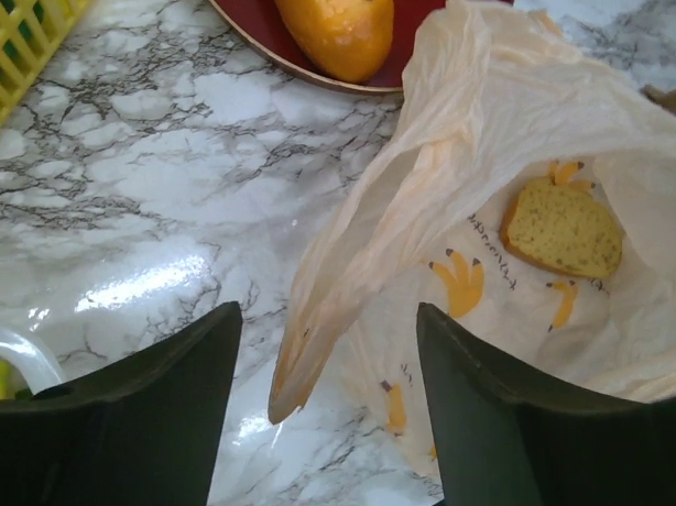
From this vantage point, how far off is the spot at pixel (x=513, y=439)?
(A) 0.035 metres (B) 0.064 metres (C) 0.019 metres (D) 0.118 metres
B
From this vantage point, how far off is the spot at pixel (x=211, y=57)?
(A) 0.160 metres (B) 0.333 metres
B
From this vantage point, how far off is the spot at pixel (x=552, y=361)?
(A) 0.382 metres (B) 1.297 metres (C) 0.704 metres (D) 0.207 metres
A
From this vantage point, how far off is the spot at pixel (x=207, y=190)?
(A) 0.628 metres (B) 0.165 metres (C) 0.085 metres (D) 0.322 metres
D
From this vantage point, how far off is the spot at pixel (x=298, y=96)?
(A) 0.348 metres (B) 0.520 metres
A
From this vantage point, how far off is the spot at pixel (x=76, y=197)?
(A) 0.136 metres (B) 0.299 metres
B
